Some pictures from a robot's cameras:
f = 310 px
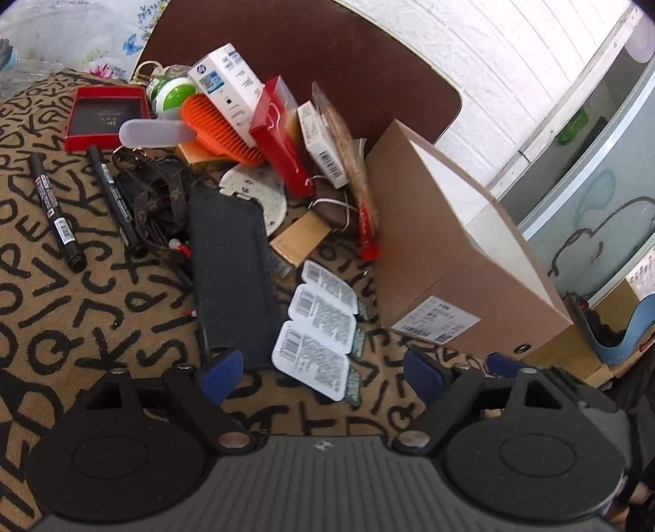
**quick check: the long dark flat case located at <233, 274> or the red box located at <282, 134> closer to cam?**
long dark flat case

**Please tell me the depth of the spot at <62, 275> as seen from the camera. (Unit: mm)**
140

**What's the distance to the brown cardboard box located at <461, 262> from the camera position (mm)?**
209

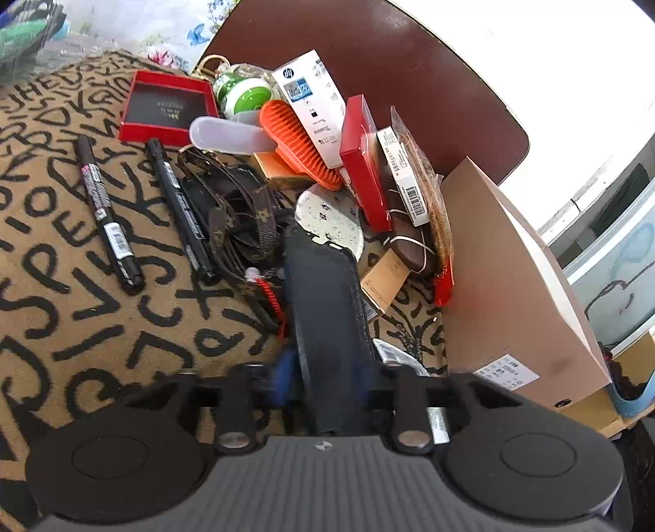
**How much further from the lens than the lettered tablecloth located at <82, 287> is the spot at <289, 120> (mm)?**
141

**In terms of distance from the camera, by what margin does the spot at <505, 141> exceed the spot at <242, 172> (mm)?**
142

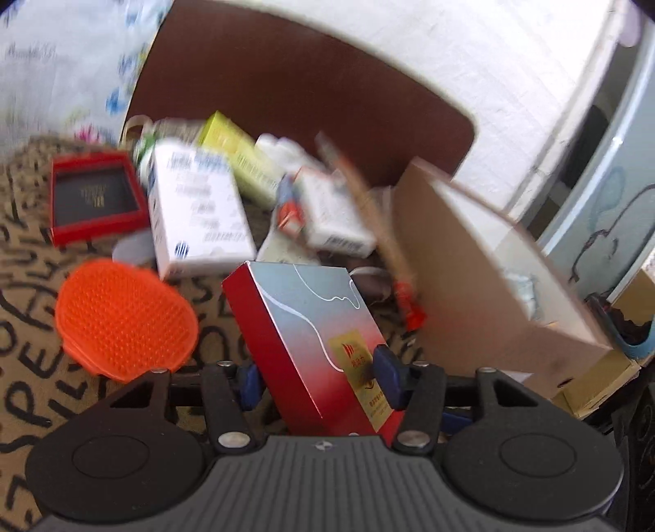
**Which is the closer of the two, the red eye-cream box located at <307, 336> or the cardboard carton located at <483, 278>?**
red eye-cream box

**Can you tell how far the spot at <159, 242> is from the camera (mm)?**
208

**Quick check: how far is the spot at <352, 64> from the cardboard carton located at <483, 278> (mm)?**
305

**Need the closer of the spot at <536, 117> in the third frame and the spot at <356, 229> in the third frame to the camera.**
spot at <356, 229> in the third frame

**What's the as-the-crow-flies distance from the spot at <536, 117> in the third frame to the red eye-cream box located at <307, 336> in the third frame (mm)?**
591

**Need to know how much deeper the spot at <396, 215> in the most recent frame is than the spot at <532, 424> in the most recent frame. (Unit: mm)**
321

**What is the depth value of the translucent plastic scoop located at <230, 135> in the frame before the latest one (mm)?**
214

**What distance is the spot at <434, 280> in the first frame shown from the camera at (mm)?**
228

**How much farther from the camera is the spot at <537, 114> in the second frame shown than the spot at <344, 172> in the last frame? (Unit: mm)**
49

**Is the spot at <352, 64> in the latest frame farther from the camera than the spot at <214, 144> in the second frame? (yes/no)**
yes

